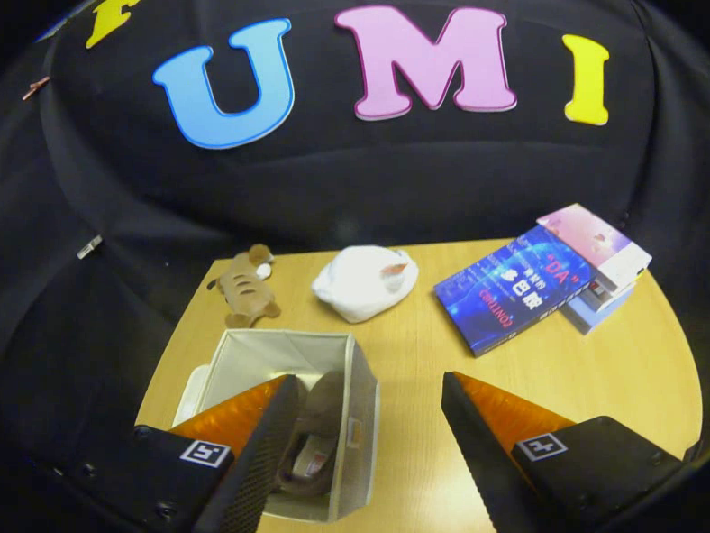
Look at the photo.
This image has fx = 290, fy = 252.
the small striped plush toy @ (245, 289) depth value: 60.6 centimeters
the tabletop @ (419, 360) z distance from camera: 46.7 centimeters
further back: pixel (425, 455) or pixel (259, 118): Pixel (259, 118)
